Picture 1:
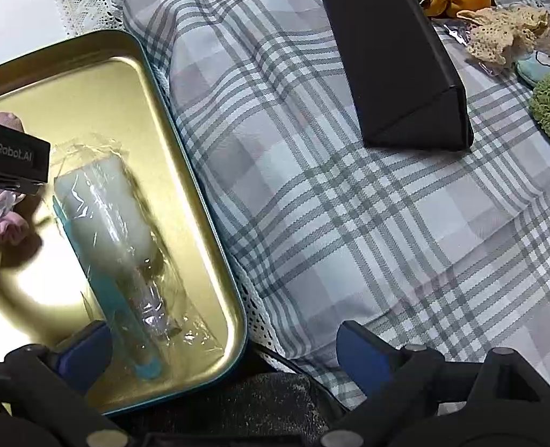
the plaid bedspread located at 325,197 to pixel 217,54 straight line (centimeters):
13
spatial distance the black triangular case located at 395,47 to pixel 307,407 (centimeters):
20
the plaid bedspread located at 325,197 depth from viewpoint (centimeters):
22
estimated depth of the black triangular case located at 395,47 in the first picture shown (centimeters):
21
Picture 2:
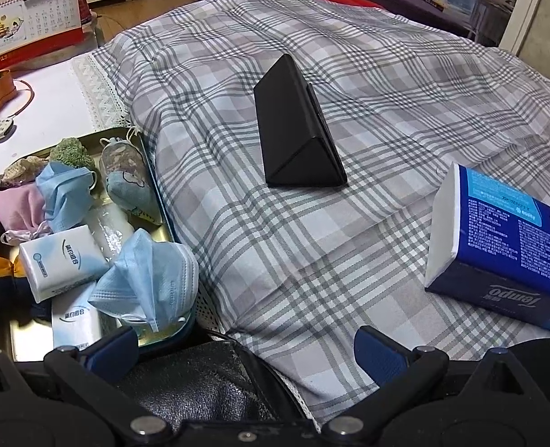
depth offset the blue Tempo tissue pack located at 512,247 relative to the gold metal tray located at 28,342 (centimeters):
-5
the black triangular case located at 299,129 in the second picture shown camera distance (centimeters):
27
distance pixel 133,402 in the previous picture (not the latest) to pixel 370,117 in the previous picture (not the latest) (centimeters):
21
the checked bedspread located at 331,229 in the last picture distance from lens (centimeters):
27
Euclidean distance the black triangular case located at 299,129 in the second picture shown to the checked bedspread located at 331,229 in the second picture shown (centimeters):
9
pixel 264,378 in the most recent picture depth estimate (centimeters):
23
